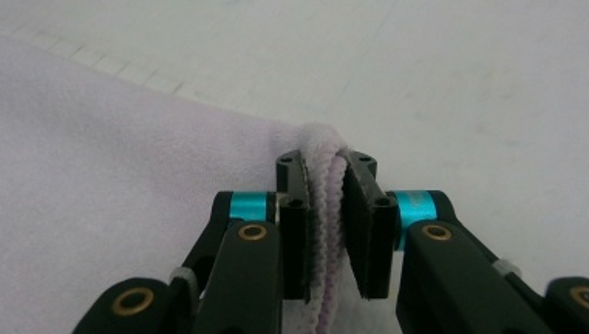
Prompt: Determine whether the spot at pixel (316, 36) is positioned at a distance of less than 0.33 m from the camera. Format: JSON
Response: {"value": true}

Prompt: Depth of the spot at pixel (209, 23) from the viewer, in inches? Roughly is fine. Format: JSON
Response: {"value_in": 7}

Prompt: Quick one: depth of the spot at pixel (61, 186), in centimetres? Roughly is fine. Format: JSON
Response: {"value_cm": 14}

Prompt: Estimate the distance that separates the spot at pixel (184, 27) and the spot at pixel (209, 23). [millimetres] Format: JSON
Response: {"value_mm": 14}

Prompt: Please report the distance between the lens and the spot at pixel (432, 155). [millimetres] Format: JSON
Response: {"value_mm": 131}

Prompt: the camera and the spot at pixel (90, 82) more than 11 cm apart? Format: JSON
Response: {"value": true}

